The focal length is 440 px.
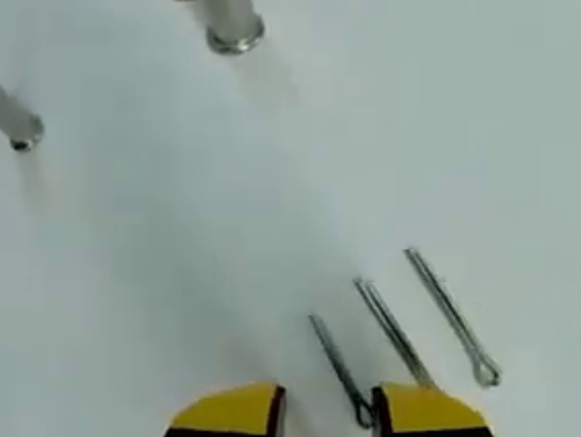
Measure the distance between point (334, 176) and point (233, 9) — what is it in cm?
7.5

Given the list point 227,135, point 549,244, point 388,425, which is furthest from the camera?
point 227,135

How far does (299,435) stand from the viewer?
0.123 metres

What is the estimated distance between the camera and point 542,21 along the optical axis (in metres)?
0.169

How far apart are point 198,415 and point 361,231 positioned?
0.080m

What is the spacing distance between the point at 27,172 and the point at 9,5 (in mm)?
140

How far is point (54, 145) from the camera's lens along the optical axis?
168 mm

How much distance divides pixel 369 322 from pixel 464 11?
5.70 inches

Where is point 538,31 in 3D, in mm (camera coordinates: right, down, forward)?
(116, -86, 167)

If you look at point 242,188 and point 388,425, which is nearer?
point 388,425

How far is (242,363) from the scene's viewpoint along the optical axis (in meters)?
0.133

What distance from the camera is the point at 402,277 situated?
13.7 cm

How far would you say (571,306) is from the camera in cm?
12.7

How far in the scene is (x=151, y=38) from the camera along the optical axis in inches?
7.20

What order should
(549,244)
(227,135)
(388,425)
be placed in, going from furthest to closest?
(227,135)
(549,244)
(388,425)

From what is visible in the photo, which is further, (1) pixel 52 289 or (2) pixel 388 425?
(1) pixel 52 289

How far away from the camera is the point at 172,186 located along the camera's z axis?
0.155m

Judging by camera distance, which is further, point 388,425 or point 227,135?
point 227,135

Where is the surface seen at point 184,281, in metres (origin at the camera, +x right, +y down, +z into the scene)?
(-0.036, 0.021, 0.143)

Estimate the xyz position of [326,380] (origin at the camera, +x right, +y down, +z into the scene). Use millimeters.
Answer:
(11, 50, 129)

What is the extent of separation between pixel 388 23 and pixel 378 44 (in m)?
0.014

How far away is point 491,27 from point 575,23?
0.052 m

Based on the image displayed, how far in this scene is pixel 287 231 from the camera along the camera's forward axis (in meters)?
0.146
